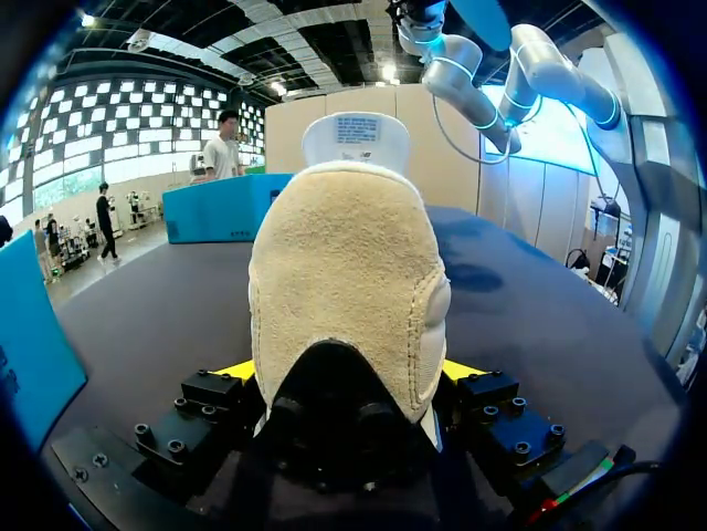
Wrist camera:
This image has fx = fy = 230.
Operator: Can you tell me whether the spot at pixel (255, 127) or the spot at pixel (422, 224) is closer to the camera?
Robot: The spot at pixel (422, 224)
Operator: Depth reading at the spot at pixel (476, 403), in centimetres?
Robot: 6.5 cm
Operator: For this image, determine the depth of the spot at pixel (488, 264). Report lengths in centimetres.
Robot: 33.1 cm
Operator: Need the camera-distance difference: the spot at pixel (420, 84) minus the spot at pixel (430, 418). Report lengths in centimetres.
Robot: 157.7 cm
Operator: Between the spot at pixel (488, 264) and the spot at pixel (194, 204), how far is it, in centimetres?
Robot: 60.6 cm
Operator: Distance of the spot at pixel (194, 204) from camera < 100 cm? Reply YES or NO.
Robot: YES
